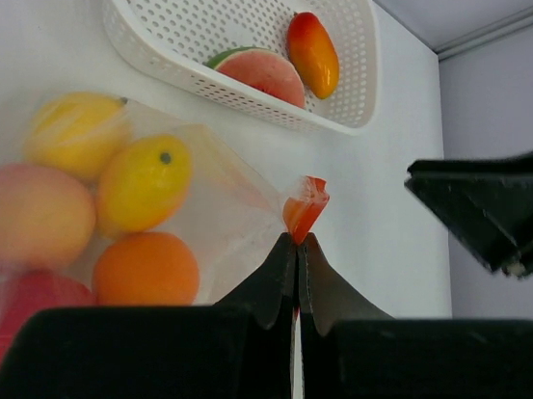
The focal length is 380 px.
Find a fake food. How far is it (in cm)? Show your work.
Position in the image: (144, 182)
Edge pixels: (96, 194), (191, 174)
Span in the image = √((191 − 96)² + (194 − 174)²) = 97 px
Real span ≈ 7.0 cm
Distance from the camera = focal length × real span ÷ span in the image = 380 × 7.0 ÷ 97 = 27.4 cm
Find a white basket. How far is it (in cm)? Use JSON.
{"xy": [174, 20], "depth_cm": 40.0}
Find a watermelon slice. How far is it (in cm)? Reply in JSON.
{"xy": [266, 73], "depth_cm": 43.4}
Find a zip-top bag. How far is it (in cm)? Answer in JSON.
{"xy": [223, 208], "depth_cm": 40.1}
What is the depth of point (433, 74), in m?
0.83
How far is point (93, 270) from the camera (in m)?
0.27
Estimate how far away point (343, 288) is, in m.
0.09
